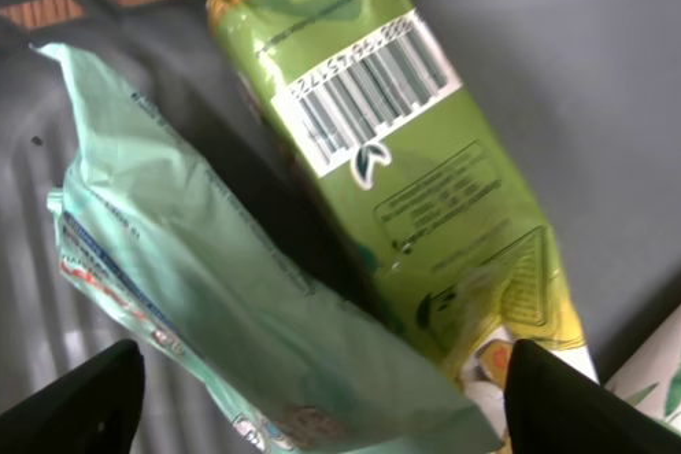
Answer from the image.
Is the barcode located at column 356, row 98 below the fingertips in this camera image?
No.
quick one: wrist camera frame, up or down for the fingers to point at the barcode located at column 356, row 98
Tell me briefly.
Up, in its own frame.
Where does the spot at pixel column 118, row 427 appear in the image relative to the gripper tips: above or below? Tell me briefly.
The spot at pixel column 118, row 427 appears below the gripper tips in the image.
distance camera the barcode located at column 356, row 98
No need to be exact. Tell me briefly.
3 inches or so.
